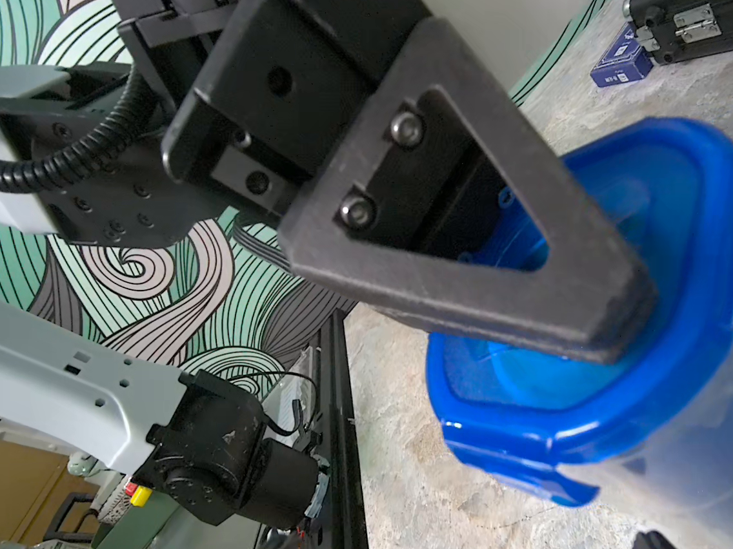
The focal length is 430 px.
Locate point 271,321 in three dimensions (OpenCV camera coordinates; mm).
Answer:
(-136, 70, 704)

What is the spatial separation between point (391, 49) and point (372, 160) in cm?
2.7

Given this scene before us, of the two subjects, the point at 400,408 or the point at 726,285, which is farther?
the point at 400,408

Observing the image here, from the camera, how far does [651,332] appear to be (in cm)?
6.9

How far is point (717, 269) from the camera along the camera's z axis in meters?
0.067

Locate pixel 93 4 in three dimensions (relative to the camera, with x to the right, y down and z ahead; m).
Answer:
(-0.278, -0.264, 0.553)

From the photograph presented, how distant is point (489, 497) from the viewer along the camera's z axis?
25.7 centimetres

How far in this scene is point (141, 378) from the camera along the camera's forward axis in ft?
1.182

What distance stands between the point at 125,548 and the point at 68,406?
1.919ft

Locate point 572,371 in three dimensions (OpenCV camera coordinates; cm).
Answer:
(4.1, 1.8, 7.8)

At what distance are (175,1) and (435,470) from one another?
286 millimetres

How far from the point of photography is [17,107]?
7.97 inches

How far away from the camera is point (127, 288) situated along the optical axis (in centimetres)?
66.5

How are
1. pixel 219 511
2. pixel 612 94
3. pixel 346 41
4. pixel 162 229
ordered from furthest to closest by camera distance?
pixel 612 94 > pixel 219 511 > pixel 162 229 > pixel 346 41

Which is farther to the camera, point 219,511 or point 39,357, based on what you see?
point 219,511

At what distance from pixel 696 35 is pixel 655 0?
4.1cm

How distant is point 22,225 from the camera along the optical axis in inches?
9.03

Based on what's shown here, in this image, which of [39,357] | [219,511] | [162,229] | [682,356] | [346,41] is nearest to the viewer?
[682,356]

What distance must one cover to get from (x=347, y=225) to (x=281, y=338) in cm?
62.7

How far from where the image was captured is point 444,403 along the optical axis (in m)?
0.103

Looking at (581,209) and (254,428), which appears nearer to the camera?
(581,209)

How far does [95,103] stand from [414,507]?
11.06 inches

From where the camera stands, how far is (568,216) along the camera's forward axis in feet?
0.248
